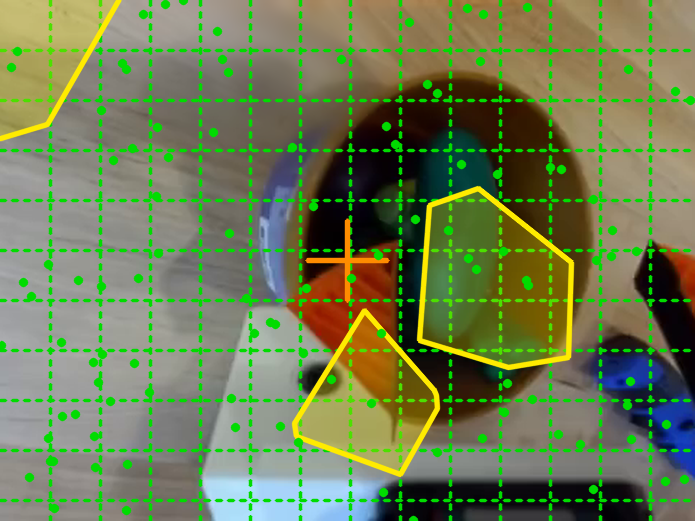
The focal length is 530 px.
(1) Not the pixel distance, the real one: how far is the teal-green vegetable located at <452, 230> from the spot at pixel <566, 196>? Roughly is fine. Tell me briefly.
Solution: Close to 77 millimetres.
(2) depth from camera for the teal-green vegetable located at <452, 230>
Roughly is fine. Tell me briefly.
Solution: Maybe 178 millimetres.
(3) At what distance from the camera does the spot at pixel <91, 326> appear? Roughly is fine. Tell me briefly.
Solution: That's 234 millimetres.
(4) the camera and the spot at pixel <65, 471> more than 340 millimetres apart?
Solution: Nope
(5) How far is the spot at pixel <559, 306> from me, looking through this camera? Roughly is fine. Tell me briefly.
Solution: Looks like 226 millimetres.
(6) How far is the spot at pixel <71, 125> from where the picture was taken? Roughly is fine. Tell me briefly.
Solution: The camera is 221 millimetres from the spot at pixel <71, 125>.
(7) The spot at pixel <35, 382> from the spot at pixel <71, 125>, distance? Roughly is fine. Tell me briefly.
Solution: It's about 107 millimetres.
